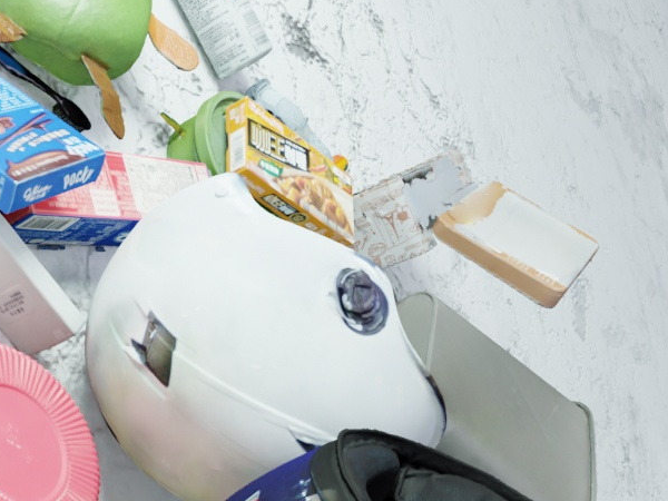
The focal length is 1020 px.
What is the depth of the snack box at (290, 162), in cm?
88.9
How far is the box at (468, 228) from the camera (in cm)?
99.8
